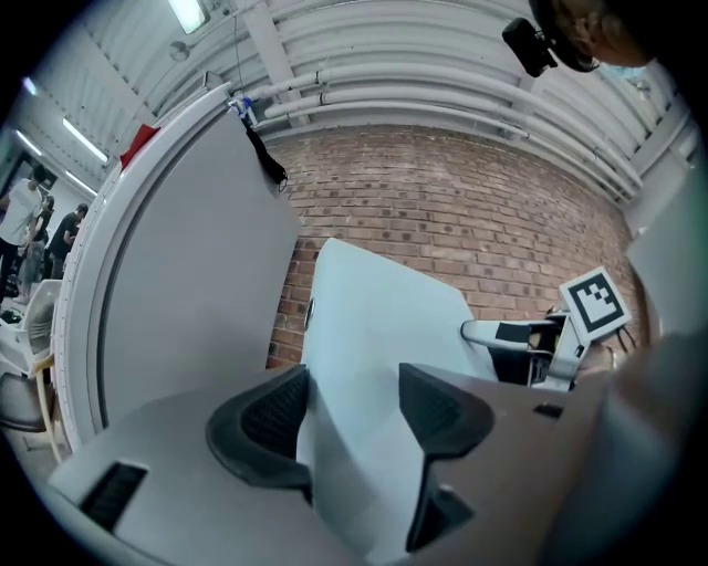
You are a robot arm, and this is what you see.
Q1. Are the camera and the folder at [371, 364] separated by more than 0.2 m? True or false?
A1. False

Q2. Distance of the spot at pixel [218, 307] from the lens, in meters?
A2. 0.328 m

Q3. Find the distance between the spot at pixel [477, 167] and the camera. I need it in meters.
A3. 0.757 m

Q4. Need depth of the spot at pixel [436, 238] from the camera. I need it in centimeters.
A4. 65.8 cm

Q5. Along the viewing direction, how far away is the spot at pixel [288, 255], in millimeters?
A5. 616 mm

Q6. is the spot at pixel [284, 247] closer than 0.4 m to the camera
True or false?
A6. False

